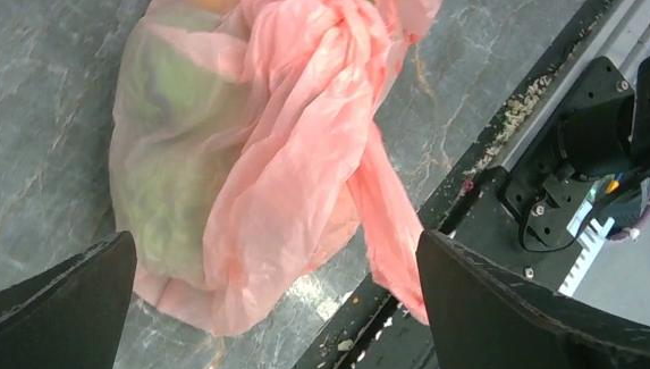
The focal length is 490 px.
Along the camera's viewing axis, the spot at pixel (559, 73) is 48.9cm out.
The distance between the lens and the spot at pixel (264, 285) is 23.6cm.
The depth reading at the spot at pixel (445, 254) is 12.9cm.
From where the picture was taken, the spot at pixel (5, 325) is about 7.6cm away.
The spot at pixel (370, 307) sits 38.3cm from the camera.
